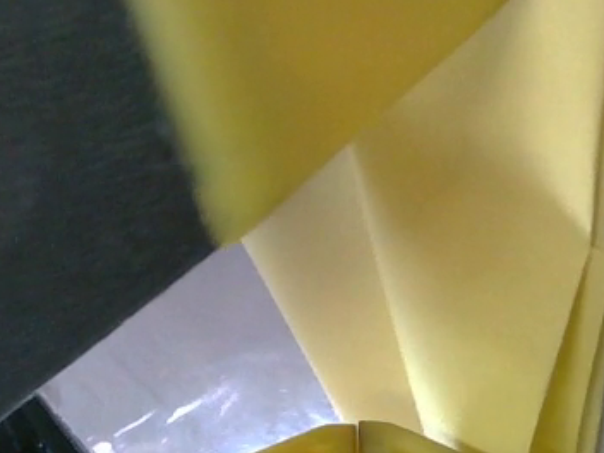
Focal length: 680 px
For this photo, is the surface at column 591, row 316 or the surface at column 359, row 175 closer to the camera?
I'd say the surface at column 591, row 316.
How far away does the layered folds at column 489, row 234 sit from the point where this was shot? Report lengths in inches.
Somewhere near 3.2 in.
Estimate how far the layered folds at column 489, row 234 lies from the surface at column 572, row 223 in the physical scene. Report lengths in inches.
I'd say 0.5 in.
